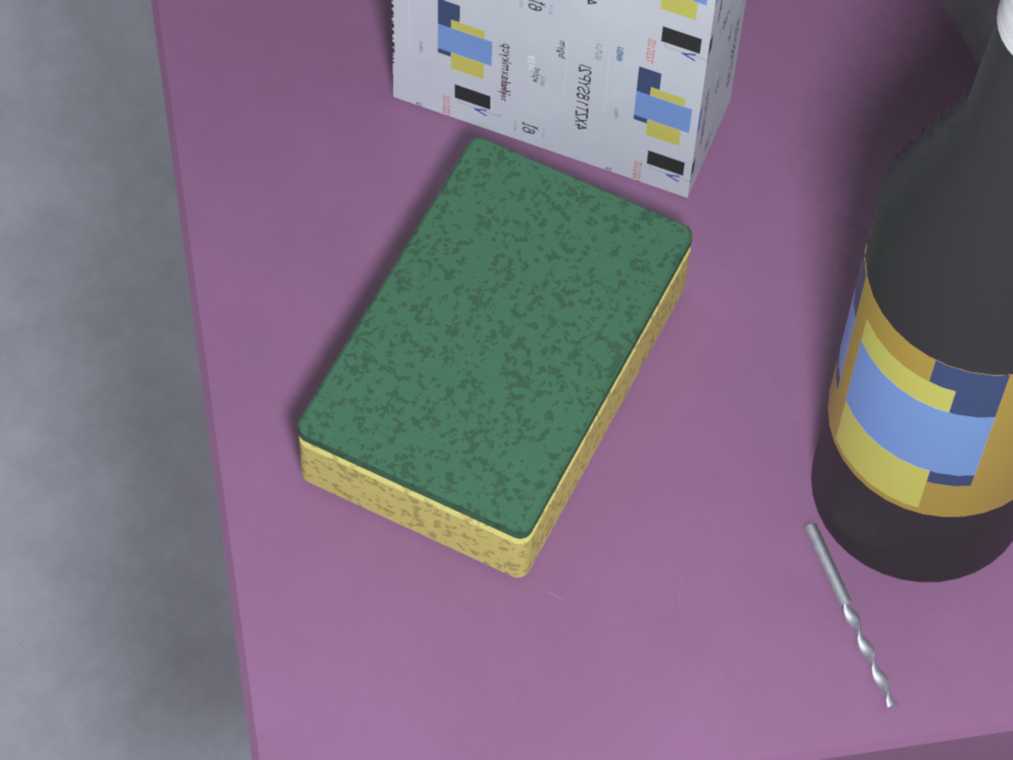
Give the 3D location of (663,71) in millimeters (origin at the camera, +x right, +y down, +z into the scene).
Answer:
(43, -85, 799)

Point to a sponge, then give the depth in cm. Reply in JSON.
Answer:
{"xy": [495, 355], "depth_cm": 78.6}

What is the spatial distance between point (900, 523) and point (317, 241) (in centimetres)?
19.1

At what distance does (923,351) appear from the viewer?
691 millimetres

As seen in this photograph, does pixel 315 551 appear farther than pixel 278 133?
No

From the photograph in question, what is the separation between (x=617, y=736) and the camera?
76.5cm

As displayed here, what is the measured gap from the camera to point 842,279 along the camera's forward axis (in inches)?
32.90

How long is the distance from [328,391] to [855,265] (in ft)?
0.537

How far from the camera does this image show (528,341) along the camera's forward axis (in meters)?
0.788

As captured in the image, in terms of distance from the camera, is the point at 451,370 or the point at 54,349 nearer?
the point at 451,370

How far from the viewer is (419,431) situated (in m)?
0.774

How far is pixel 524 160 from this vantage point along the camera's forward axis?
32.15 inches

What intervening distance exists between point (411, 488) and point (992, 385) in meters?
0.163

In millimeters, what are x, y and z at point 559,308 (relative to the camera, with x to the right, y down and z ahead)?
(14, -19, 793)

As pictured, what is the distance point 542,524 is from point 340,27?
0.185 meters

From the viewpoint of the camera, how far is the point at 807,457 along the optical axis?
31.78 inches

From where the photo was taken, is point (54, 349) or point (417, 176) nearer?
point (417, 176)

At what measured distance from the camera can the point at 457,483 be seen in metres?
0.766
